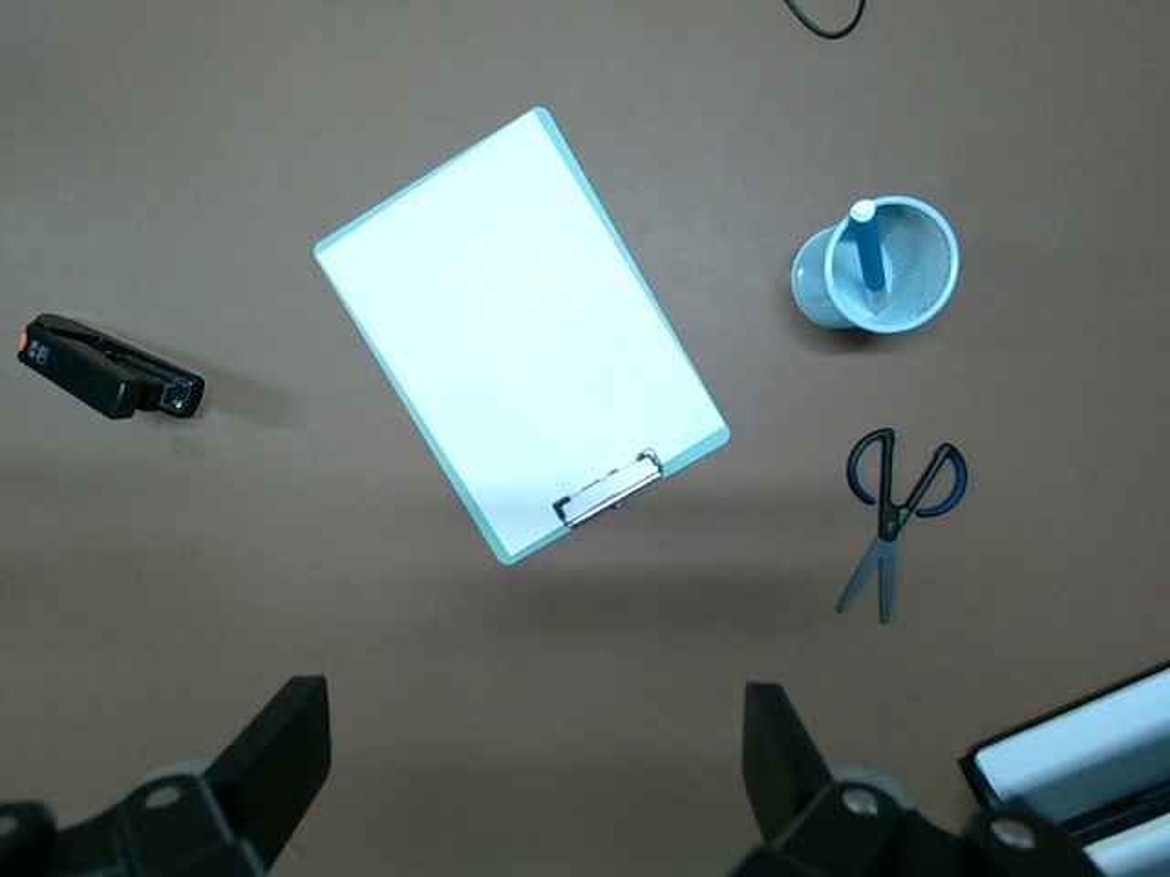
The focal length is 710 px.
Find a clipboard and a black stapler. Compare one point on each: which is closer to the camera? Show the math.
Clipboard: pixel (489, 284), depth ≈ 57.6 cm
Black stapler: pixel (106, 373), depth ≈ 51.2 cm
Comparison: 51.2 < 57.6
Closer: black stapler
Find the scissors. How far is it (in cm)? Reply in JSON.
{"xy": [891, 516], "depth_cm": 58.1}
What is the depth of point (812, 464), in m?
0.584
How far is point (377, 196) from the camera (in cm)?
57.3
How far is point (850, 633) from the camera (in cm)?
59.7
